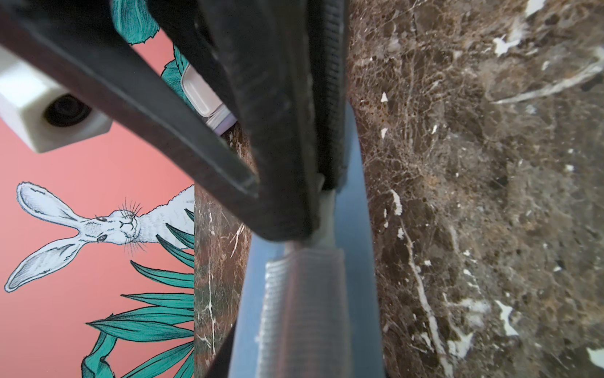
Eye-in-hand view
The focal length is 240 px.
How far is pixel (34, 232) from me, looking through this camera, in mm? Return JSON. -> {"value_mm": 402}
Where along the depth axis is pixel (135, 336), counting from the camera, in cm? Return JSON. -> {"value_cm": 49.3}
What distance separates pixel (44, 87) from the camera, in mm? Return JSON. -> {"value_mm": 83}
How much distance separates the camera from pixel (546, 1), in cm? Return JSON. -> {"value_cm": 14.6}
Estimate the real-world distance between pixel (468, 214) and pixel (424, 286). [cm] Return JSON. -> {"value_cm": 6.1}
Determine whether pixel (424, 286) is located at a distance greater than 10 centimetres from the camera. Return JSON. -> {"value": true}
